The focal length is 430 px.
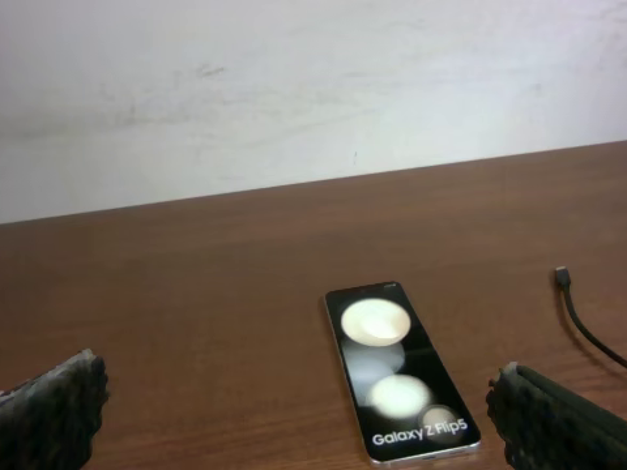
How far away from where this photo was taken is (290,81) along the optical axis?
0.56 m

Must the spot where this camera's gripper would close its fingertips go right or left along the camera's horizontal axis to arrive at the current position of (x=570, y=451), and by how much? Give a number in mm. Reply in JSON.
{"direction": "right", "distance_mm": 48}

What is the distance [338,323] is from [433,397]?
0.323 feet

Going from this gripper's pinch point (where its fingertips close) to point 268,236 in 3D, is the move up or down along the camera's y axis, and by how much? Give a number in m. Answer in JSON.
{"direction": "up", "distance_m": 0.032}

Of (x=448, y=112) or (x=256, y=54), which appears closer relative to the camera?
(x=256, y=54)

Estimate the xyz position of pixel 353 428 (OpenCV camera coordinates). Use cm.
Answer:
(2.6, 12.6, 27.4)

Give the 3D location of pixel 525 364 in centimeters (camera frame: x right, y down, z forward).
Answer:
(15.3, 9.4, 30.7)

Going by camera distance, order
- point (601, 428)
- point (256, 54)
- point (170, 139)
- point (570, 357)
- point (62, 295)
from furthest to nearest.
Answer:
1. point (170, 139)
2. point (256, 54)
3. point (62, 295)
4. point (570, 357)
5. point (601, 428)

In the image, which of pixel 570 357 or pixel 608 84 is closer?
pixel 570 357

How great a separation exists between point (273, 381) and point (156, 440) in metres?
0.09

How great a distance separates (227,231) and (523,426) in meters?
0.46

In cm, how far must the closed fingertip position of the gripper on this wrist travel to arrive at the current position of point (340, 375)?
23.0

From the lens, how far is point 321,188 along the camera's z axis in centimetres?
60.6

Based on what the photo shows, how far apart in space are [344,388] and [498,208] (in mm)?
320

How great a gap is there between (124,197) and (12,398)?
586 mm

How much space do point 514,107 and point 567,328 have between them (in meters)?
0.39

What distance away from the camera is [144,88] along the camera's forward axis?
538 millimetres

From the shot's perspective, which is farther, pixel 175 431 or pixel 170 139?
pixel 170 139

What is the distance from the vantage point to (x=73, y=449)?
83 mm

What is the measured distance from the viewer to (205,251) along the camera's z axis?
0.48 metres

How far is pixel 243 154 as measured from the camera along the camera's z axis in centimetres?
59.7

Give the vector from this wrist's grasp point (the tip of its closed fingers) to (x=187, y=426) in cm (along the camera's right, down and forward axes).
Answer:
(-8.4, 9.7, 19.2)

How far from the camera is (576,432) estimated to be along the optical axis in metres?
0.07

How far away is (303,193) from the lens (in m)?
0.59

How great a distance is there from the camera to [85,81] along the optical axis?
52.6 cm

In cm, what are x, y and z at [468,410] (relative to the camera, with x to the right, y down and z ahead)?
(9.9, 11.2, 27.1)

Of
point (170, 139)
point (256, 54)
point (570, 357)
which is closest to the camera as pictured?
point (570, 357)
